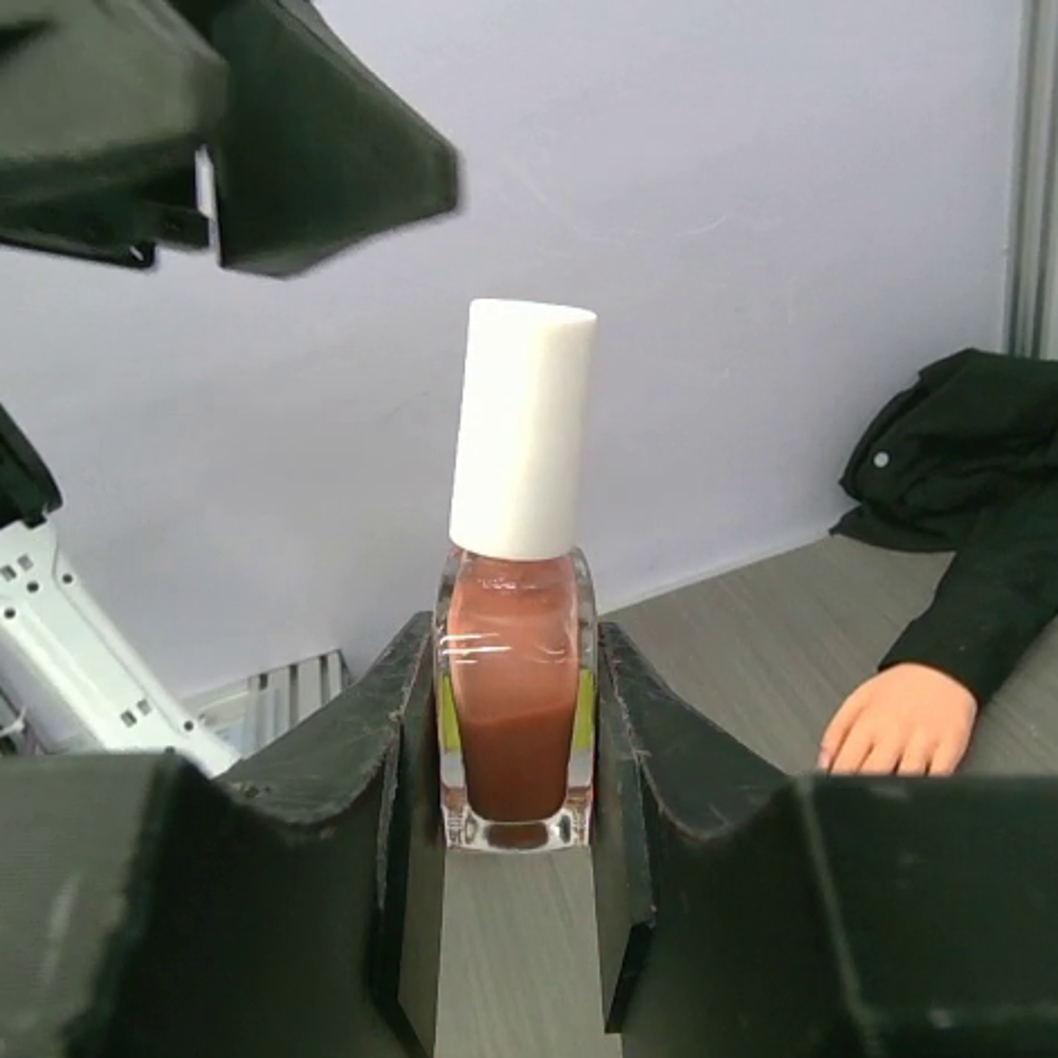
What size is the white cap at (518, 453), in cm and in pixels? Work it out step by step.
Real size ~ 3.0 cm
Opposite edges: (508, 557), (534, 305)
Apparent size = sqrt((534 - 508)**2 + (557 - 305)**2) = 253 px
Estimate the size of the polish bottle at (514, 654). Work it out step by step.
Real size ~ 7.0 cm
Opposite edges: (513, 850), (516, 302)
Apparent size = sqrt((516 - 513)**2 + (850 - 302)**2) = 548 px
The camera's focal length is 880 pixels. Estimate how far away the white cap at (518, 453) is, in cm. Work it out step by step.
Distance = focal length * real size / apparent size = 880 * 3.0 / 253 = 10.4 cm
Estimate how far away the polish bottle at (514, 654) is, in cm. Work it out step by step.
Distance = focal length * real size / apparent size = 880 * 7.0 / 548 = 11.2 cm
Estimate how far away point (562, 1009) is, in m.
0.507
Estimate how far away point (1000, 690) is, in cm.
63.0
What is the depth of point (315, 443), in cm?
74.6
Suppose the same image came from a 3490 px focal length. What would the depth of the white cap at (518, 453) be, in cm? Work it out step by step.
Distance = focal length * real size / apparent size = 3490 * 3.0 / 253 = 41.4 cm
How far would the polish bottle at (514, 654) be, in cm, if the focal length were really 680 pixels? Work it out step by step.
Distance = focal length * real size / apparent size = 680 * 7.0 / 548 = 8.7 cm
